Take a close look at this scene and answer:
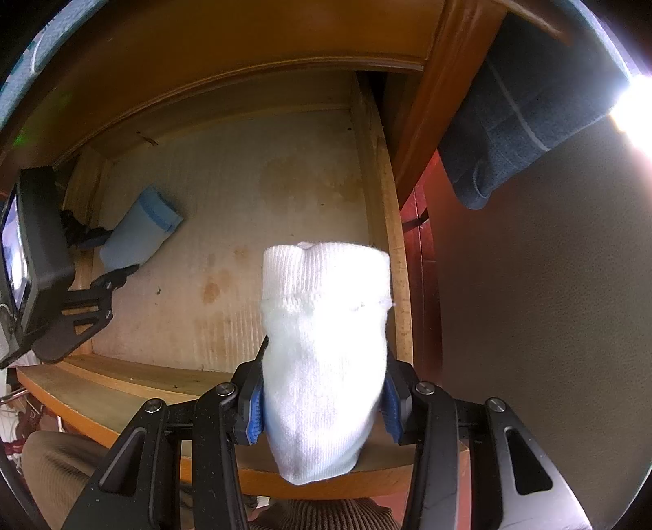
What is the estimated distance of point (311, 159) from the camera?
239 mm

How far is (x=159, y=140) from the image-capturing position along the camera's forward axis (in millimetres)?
247

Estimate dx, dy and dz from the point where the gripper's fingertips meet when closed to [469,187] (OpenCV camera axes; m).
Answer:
(0.106, -0.100, 0.021)

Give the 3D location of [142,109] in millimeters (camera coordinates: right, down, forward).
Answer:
(-110, -102, 97)

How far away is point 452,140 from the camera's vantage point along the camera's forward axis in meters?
0.143

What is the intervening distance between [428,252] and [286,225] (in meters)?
0.351

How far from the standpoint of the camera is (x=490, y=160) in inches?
4.37

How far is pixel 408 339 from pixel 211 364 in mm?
177

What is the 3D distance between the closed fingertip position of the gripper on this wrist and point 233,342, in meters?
0.119

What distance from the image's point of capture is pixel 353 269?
0.086 m

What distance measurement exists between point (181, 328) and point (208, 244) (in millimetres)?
89

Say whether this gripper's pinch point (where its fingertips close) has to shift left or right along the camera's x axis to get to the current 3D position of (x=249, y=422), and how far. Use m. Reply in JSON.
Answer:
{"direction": "left", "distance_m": 0.025}

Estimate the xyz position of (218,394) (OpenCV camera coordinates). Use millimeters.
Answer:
(-36, 42, 74)

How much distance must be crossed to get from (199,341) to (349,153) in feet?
0.797

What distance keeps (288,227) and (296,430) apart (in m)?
0.182

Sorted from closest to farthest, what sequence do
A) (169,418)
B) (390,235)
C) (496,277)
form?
(169,418) → (390,235) → (496,277)

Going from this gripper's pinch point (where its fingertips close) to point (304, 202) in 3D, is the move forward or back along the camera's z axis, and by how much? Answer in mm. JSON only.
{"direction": "forward", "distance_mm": 102}

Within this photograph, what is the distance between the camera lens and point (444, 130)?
136 mm

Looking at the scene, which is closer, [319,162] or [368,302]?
[368,302]

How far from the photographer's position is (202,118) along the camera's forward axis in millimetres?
235

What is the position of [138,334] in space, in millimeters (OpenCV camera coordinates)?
(-202, 65, 214)

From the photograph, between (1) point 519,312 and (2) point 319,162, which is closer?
(1) point 519,312

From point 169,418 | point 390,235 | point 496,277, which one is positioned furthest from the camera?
point 496,277

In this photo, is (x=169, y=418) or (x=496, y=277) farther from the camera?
(x=496, y=277)

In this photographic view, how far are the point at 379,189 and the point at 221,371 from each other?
8.11 inches

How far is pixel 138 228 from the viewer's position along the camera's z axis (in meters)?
0.190

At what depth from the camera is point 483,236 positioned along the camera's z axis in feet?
0.741
